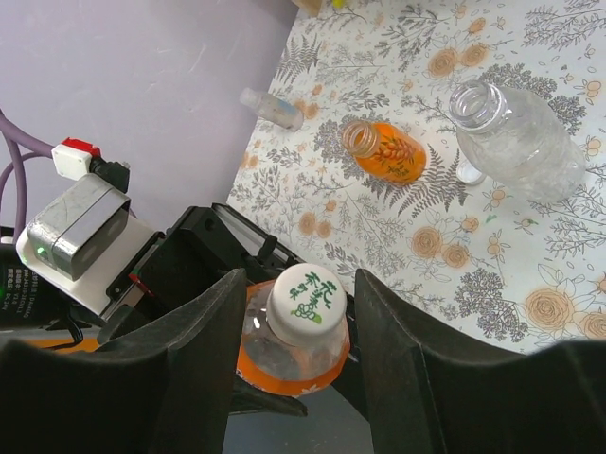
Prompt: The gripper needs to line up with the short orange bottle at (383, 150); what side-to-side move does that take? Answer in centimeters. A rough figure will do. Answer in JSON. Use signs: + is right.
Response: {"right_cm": 9}

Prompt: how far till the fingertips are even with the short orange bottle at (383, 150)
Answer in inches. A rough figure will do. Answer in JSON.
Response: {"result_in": 10}

